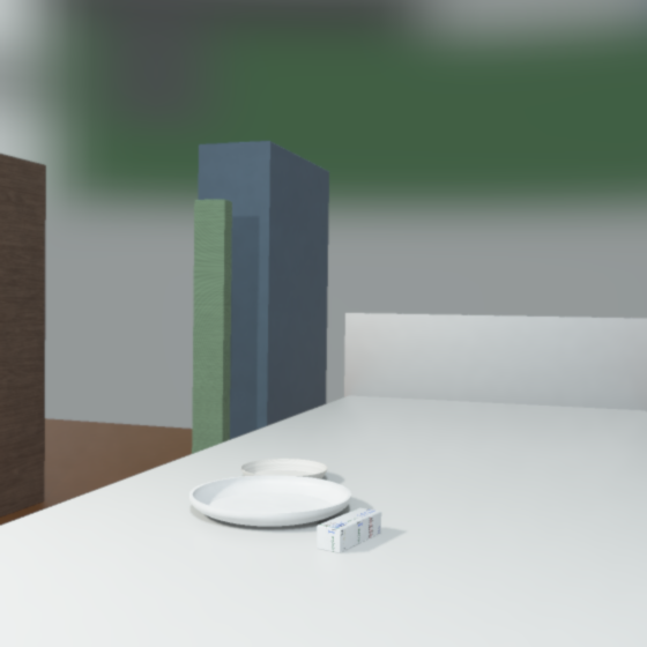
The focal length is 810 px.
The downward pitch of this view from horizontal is 1°.
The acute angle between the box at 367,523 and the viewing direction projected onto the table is 32°.
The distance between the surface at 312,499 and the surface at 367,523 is 0.141 m.
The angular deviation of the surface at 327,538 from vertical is 0°.
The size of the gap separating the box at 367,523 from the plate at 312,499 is 0.025 m.
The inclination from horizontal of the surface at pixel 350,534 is 90°.
